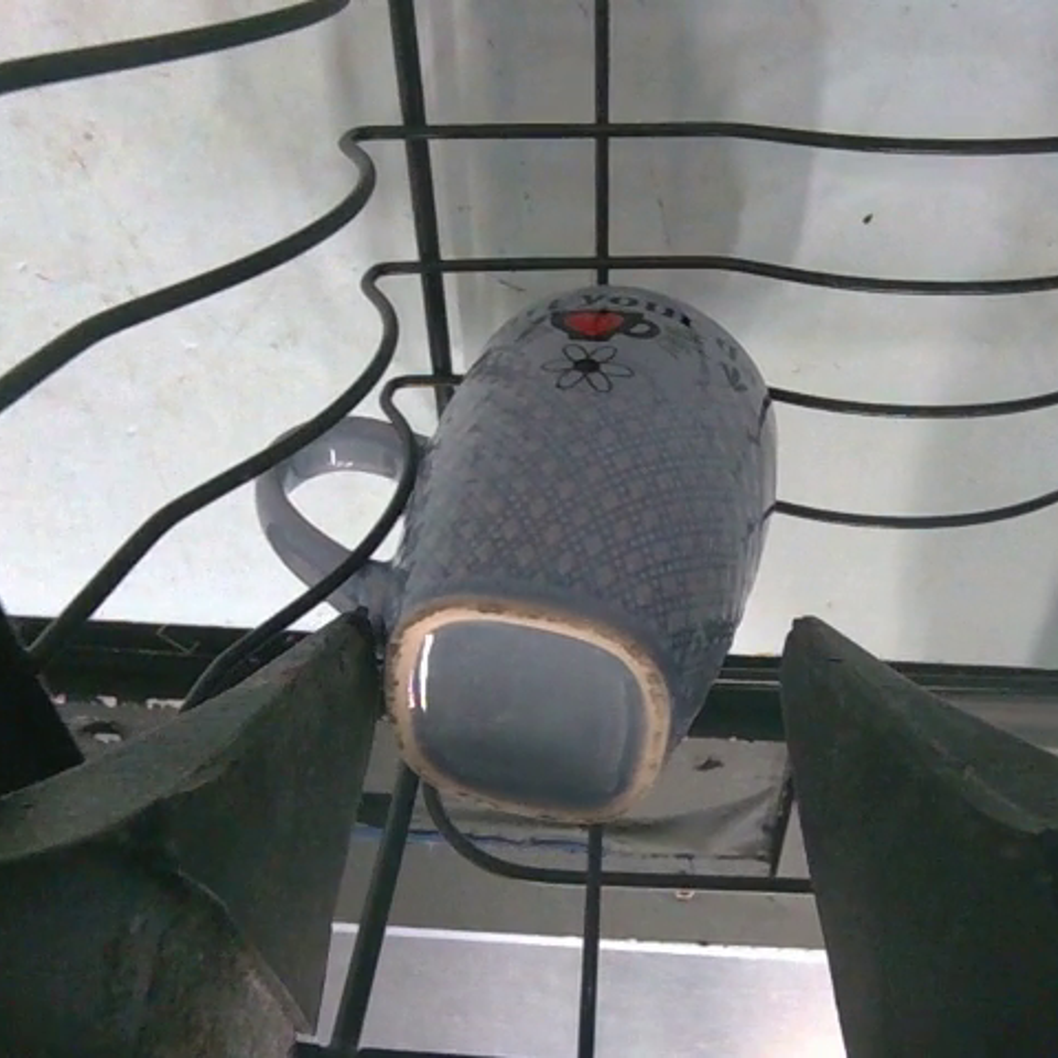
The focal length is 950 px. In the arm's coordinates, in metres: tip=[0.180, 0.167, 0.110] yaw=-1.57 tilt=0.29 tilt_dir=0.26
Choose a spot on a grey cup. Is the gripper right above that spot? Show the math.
Grey cup: at (556, 600)
Spot straight below the gripper: (577, 637)
Error right in the picture ≈ -0.002 m
Error up in the picture ≈ 0.017 m
Picture right, in the arm's axes = (cos(yaw), sin(yaw)) = (cos(-1.57), sin(-1.57)) = (0.001, -1.000)
Picture up, in the arm's axes = (-sin(yaw), cos(yaw)) = (1.000, 0.001)
Move = error right × picture right + error up × picture up = -0.002 × (0.001, -1.000) + 0.017 × (1.000, 0.001) = (0.017, 0.002) m
Goal = tip + move = (0.180, 0.167) + (0.017, 0.002) = (0.197, 0.169) m
Length of the move = √(0.017² + 0.002²) = 0.017 m
Lined up (within 0.02 m)? 0.017 < 0.02, so yes
